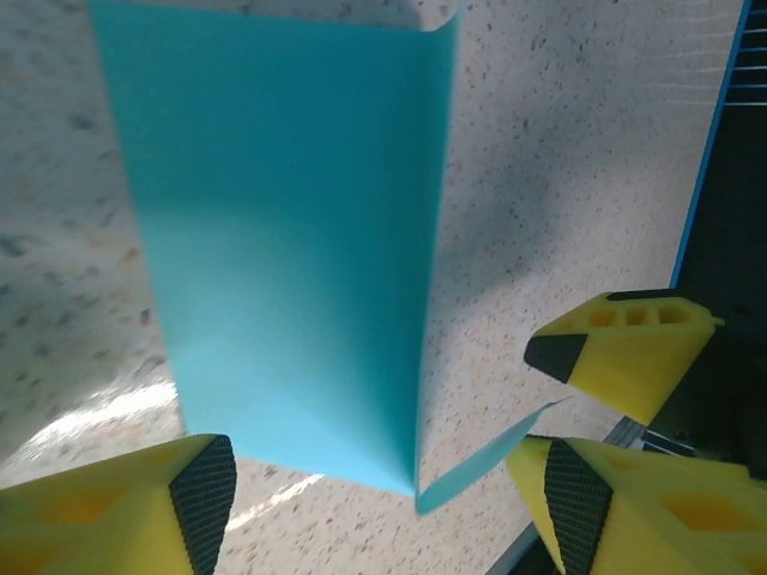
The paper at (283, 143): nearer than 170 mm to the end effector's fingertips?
yes
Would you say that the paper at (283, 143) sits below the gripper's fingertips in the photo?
no
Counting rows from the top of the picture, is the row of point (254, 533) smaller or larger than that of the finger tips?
larger
